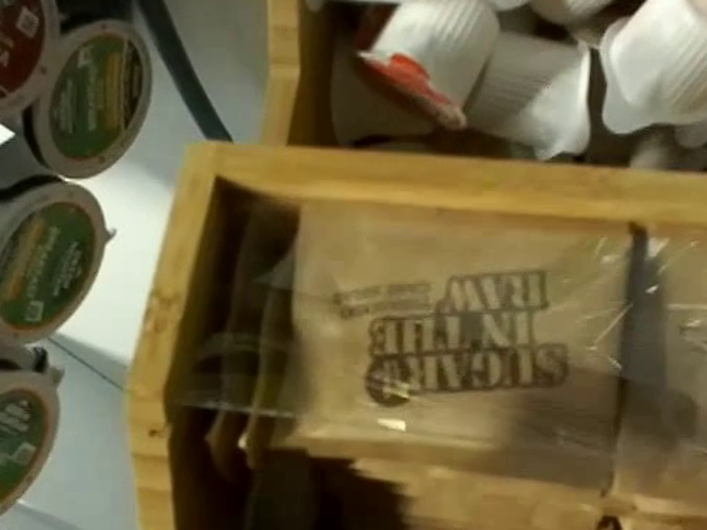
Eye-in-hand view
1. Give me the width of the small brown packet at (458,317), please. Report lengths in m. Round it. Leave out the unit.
0.06
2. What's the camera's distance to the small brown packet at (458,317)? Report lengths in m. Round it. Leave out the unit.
0.19
